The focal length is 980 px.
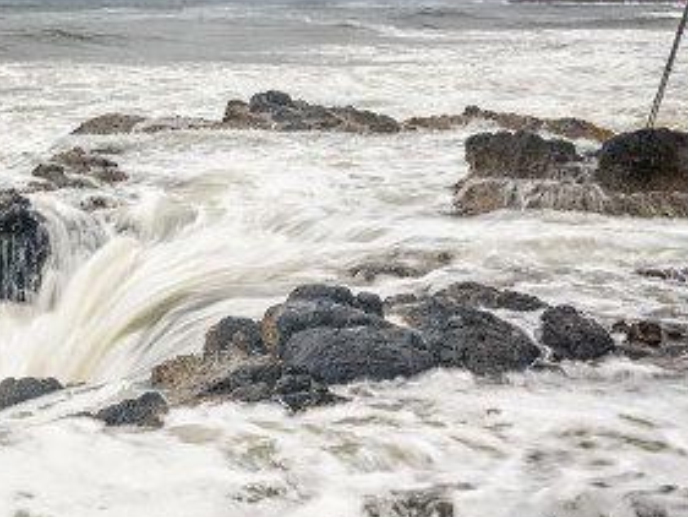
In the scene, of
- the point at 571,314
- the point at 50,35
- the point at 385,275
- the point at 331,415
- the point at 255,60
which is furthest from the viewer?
the point at 50,35

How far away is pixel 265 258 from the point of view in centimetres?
617

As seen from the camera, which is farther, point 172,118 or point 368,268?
point 172,118

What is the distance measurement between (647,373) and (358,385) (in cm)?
116

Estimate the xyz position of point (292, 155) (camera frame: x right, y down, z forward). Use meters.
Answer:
(-0.50, -0.97, 9.33)

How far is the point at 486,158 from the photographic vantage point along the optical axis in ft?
25.6

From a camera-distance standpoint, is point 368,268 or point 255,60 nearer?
point 368,268

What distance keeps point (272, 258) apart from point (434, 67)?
1721 centimetres

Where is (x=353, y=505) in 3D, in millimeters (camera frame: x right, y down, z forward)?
(21, 733, 2959)

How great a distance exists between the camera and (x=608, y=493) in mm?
3160

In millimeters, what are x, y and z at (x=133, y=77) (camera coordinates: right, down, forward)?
(-4190, -3630, 19128)

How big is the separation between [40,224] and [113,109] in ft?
27.6

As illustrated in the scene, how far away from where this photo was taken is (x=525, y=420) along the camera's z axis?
3655mm

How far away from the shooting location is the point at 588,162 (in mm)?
7724

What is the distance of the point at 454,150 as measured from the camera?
9675 mm

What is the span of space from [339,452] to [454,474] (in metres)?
0.37

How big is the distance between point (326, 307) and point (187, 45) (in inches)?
989

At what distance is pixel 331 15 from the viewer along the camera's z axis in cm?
5539

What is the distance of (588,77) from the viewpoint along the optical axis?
64.2 feet

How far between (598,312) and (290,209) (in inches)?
114

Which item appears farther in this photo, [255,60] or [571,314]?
[255,60]

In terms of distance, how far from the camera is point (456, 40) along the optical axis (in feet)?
111

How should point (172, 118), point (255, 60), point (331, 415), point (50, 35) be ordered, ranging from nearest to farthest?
point (331, 415) → point (172, 118) → point (255, 60) → point (50, 35)
